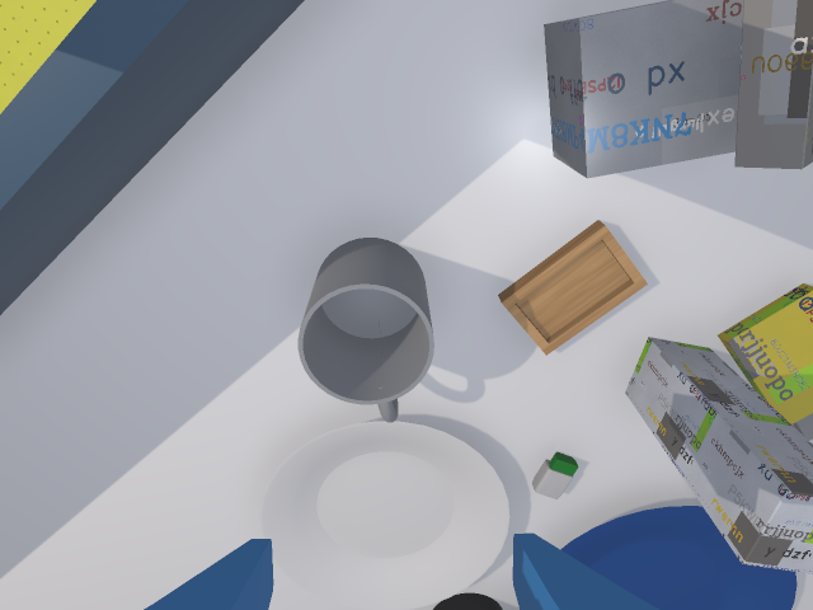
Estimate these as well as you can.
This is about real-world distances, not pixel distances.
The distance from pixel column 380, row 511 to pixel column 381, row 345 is 18 cm.
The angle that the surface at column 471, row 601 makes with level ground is 85 deg.
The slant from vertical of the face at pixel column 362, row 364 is 0 deg.
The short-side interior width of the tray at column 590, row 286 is 4 cm.
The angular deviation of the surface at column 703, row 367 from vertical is 0 deg.
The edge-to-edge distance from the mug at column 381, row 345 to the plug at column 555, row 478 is 16 cm.
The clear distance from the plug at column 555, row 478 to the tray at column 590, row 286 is 10 cm.
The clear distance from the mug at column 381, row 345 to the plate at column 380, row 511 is 3 cm.
